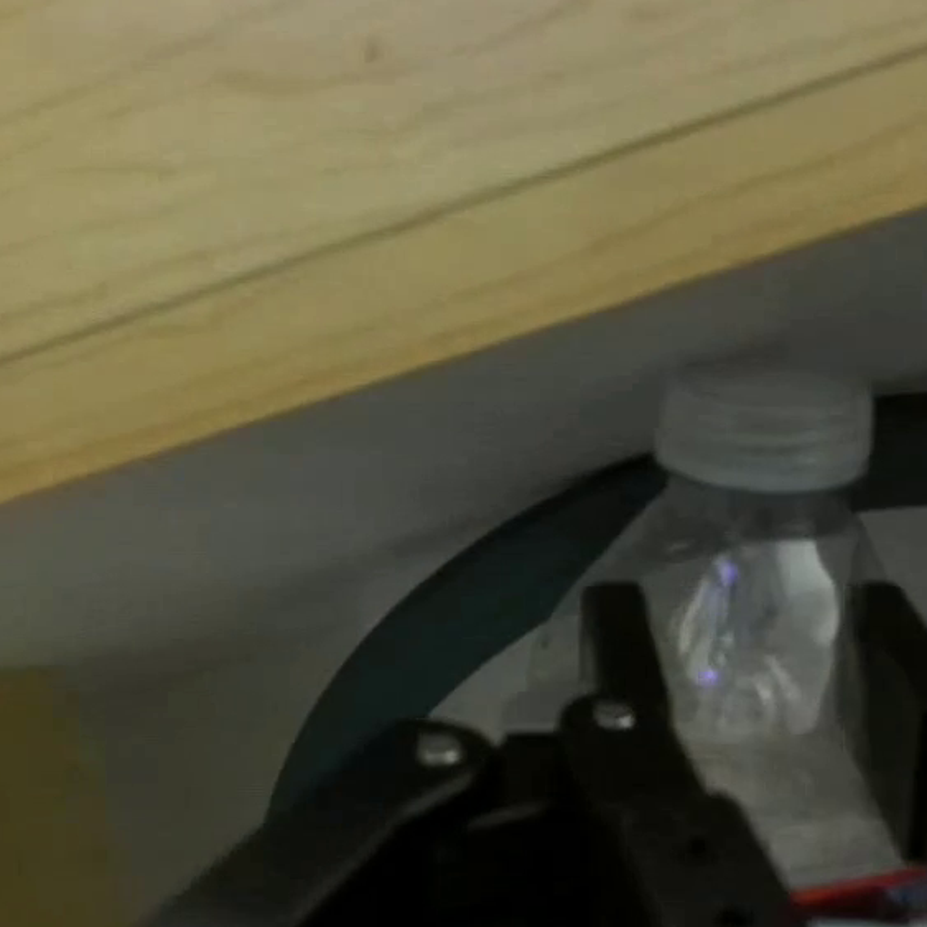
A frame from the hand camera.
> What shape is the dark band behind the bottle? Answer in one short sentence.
It is curved, like part of a ring.
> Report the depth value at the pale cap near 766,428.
16.6 centimeters.
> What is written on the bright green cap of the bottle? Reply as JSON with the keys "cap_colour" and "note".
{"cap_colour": "whitish", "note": "The cap is not bright green, and no writing can be seen on it."}
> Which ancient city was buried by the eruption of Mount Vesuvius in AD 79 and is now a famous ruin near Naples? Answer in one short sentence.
The city was Pompeii.
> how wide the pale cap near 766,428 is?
1.8 centimeters.
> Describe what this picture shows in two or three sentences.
A black gripper is positioned around a clear bottle with a whitish cap. Behind the bottle is a grey surface with a dark curved band, and a light wooden surface with visible grain crosses the top of the view. The picture is dim and slightly blurry.
